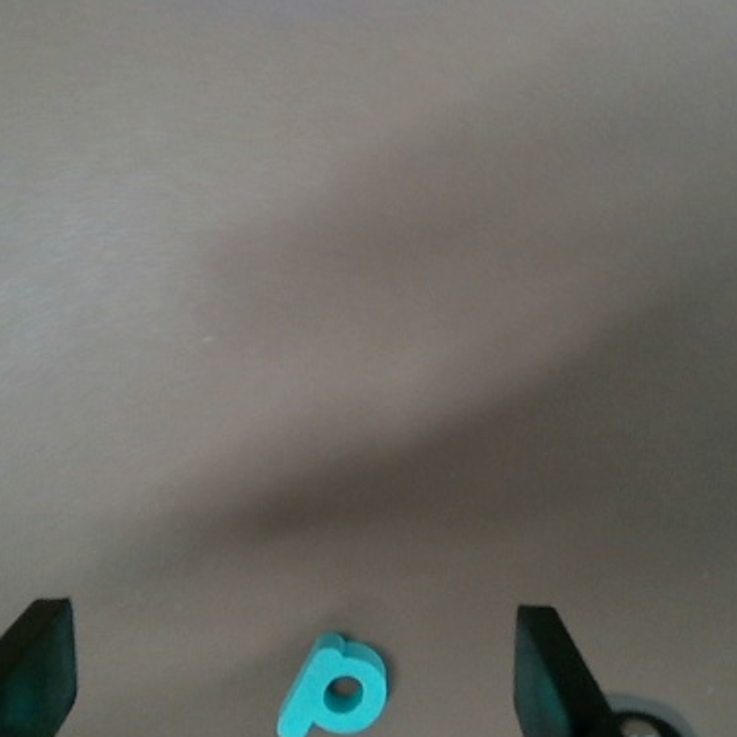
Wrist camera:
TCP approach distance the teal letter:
4 cm
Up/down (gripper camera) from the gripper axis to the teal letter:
down
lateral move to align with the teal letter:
right by 1 cm
